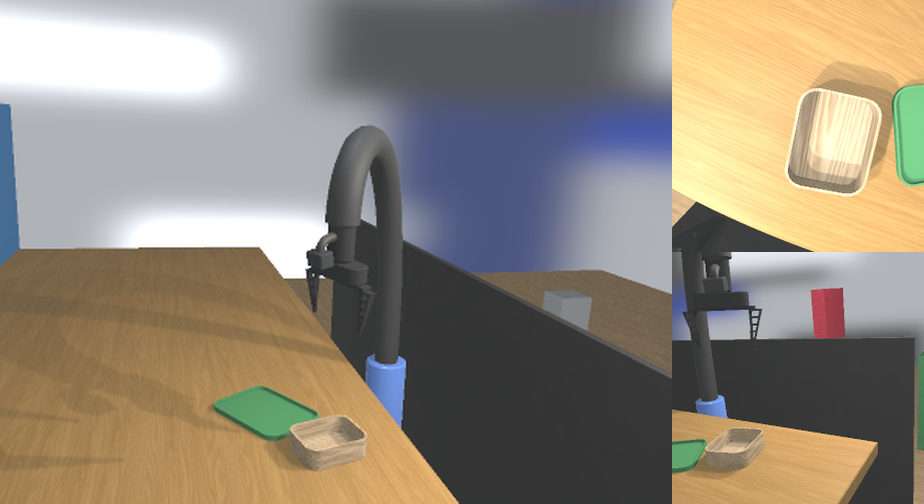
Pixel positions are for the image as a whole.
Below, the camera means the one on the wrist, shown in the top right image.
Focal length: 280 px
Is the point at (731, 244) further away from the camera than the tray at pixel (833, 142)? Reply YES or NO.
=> YES
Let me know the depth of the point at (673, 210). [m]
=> about 1.32 metres
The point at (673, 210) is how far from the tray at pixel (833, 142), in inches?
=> about 51 inches
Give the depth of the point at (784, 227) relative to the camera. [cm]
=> about 35 centimetres
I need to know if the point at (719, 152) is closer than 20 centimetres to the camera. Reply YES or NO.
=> NO
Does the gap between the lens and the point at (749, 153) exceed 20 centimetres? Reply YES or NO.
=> YES
